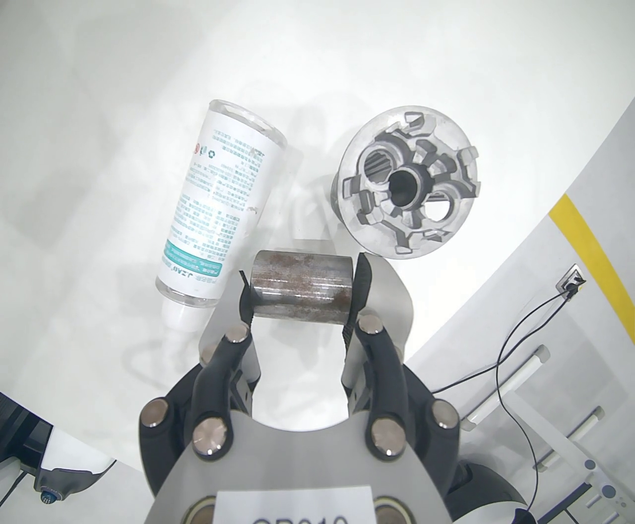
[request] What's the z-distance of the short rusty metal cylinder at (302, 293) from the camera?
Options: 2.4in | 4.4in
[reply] 4.4in
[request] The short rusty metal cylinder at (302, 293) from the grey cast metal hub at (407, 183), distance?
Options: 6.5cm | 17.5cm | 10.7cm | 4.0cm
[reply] 6.5cm
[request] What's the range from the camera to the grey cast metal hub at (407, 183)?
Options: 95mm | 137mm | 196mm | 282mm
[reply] 95mm
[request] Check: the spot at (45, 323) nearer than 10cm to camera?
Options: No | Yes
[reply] No
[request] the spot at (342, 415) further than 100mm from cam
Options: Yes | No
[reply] Yes
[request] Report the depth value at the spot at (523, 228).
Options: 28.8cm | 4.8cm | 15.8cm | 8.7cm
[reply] 15.8cm
